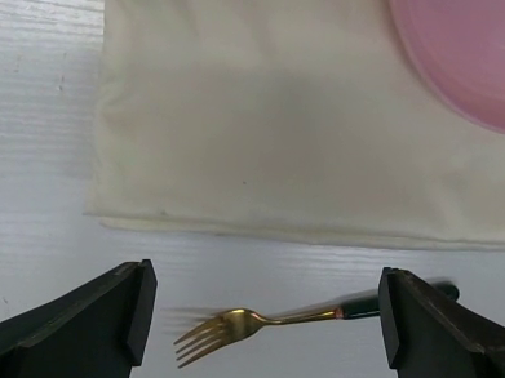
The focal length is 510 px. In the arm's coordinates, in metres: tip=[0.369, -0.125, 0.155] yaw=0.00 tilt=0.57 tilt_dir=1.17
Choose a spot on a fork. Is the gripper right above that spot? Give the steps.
Fork: pixel (227, 327)
Going straight down, the gripper lands at: (214, 165)
Offset right in the picture ≈ 0.004 m
Offset up in the picture ≈ -0.108 m
Picture right, in the arm's axes = (cos(yaw), sin(yaw)) = (cos(0.00), sin(0.00)) = (1.000, 0.000)
Picture up, in the arm's axes = (-sin(yaw), cos(yaw)) = (0.000, 1.000)
Move = offset right * picture right + offset up * picture up = 0.004 * (1.000, 0.000) + (-0.108) * (0.000, 1.000) = (0.004, -0.108) m
New position = tip + move = (0.369, -0.125) + (0.004, -0.108) = (0.373, -0.233) m
Distance to move = sqrt(0.004^2 + (-0.108)^2) = 0.108 m
Lined up (within 0.02 m)? 0.108 >= 0.02, so no
